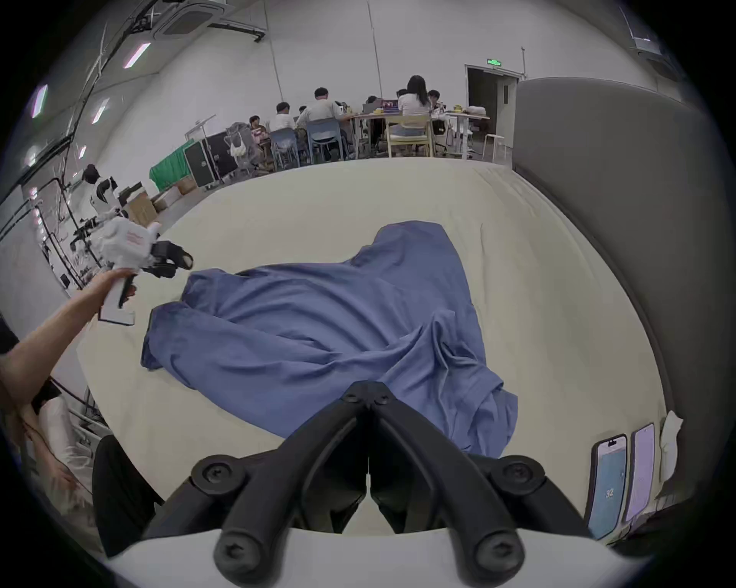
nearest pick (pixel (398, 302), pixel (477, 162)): Pixel (398, 302).
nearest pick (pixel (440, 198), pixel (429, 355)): Pixel (429, 355).
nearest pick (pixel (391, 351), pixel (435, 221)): Pixel (391, 351).
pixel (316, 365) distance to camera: 26 cm.
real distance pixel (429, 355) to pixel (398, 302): 10 cm.
